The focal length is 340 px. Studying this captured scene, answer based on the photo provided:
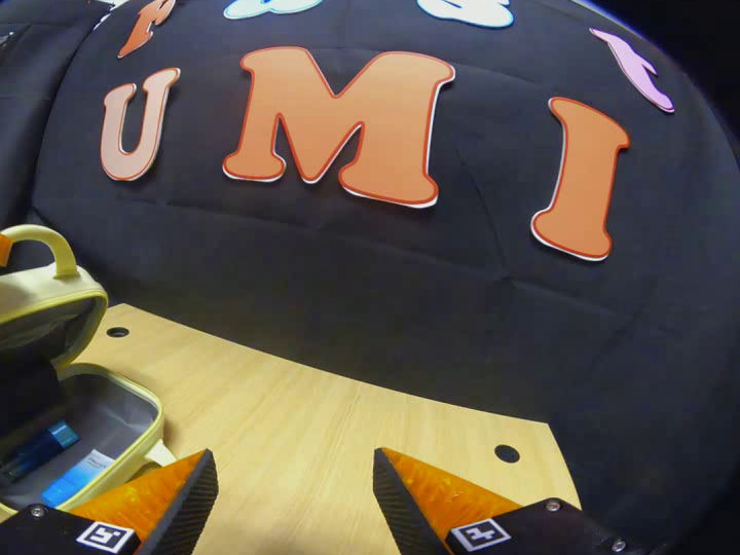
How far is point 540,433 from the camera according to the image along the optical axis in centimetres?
55.1

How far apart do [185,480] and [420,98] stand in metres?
0.57

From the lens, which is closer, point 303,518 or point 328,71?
point 303,518

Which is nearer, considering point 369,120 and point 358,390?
point 369,120

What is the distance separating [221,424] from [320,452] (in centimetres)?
15.4

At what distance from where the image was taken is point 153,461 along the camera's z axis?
0.26 m

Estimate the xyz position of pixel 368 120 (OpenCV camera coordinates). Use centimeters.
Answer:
(1.2, -27.9, 46.7)

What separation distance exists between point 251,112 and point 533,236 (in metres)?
0.52

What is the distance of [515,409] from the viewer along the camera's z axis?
57.5 cm

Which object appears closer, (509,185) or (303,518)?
(303,518)

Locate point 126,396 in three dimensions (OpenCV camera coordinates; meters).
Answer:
(-0.319, 0.177, 0.325)

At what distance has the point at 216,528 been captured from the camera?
22.5 centimetres

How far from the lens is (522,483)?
15.71 inches

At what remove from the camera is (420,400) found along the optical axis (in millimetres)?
603

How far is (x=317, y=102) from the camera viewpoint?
47.2 centimetres

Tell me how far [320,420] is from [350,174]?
17.40 inches

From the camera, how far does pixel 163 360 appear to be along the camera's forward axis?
1.685ft
